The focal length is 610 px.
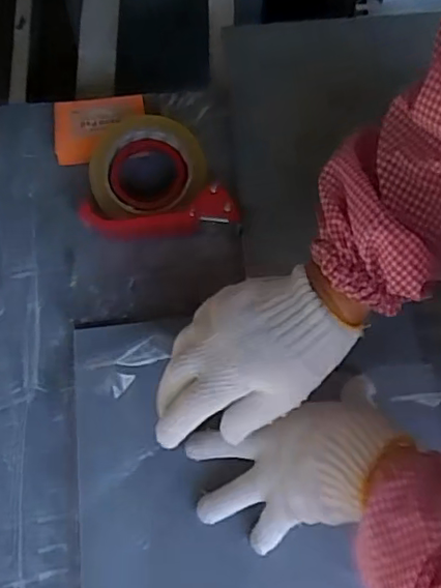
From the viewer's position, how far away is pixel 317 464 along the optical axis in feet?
1.42

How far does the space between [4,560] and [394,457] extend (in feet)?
1.06

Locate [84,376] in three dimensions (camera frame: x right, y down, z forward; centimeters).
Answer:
(-12.0, 6.9, 53.6)

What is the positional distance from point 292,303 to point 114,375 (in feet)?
0.65

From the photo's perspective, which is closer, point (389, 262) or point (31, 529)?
point (389, 262)

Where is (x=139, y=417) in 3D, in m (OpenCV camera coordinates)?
(-0.070, 0.102, 0.527)

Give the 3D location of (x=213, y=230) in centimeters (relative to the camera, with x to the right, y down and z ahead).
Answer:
(-0.7, -6.3, 58.0)

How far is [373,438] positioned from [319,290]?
107 millimetres

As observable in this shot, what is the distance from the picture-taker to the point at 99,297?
1.888 feet

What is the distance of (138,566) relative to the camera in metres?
0.50

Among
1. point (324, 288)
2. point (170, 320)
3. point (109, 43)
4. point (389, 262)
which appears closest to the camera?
point (389, 262)

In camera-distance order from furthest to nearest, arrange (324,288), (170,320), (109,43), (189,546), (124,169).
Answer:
(109,43) → (124,169) → (170,320) → (189,546) → (324,288)

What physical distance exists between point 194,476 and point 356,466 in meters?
0.15

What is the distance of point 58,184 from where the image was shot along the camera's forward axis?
2.006 ft

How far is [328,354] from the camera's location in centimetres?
40.1

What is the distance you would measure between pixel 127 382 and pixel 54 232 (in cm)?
17.4

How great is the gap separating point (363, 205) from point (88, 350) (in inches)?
11.34

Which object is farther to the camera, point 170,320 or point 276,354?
point 170,320

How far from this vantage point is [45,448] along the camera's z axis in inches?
21.02

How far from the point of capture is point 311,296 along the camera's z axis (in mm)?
402

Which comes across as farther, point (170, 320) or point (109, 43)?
point (109, 43)

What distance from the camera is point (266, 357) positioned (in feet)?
1.32

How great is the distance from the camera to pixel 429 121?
0.35 meters
